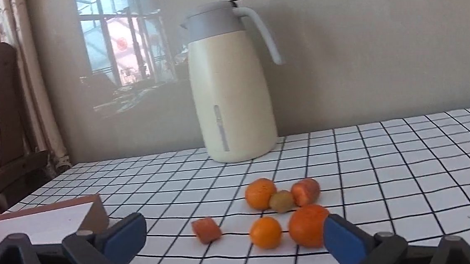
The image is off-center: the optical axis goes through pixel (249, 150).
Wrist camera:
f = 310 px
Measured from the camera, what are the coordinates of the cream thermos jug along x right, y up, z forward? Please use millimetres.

(-10, 84, 488)

